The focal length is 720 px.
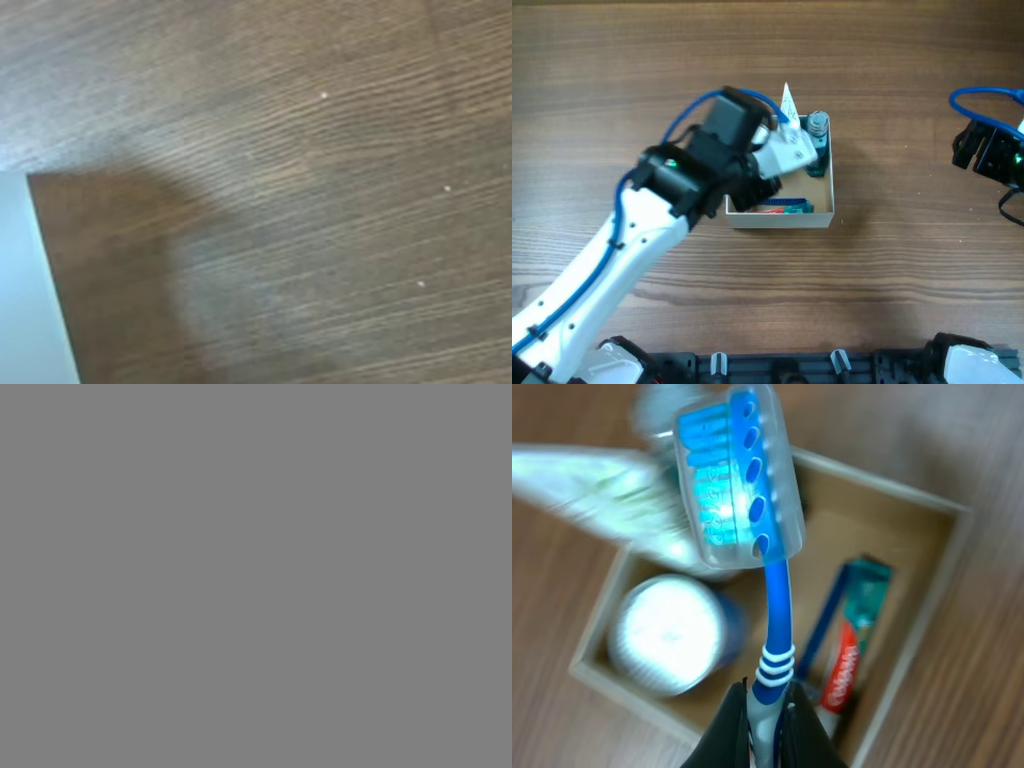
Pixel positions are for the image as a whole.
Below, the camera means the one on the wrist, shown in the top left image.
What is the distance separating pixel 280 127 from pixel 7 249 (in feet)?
0.47

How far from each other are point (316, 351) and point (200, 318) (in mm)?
60

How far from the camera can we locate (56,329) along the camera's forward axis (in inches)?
15.04

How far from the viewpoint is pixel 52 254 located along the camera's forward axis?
15.52 inches

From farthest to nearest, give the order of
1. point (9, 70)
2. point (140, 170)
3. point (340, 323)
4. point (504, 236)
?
point (9, 70)
point (140, 170)
point (340, 323)
point (504, 236)

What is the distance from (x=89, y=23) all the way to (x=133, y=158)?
7.6cm

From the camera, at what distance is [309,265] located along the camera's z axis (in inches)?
13.51

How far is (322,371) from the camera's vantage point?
1.109 ft

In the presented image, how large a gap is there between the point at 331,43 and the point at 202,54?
0.218 ft

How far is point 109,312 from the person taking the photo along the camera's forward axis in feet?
1.25

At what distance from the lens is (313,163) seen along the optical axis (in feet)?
1.13

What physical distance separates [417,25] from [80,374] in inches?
9.46

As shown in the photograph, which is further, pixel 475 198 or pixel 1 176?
pixel 1 176

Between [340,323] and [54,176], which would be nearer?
[340,323]

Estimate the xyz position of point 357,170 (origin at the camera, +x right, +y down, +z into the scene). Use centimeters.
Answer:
(4.9, -1.0, 33.7)

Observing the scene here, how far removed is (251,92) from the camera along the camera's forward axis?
1.176 ft

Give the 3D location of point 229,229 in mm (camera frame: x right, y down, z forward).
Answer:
(-11, 18, 359)

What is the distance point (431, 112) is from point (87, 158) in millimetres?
178

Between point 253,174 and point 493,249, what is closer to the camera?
point 493,249

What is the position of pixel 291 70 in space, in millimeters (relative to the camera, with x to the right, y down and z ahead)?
(18, -59, 352)

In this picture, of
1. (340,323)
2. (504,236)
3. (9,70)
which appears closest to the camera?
(504,236)

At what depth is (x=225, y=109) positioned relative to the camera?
0.36m

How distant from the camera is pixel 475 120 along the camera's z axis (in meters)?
0.32
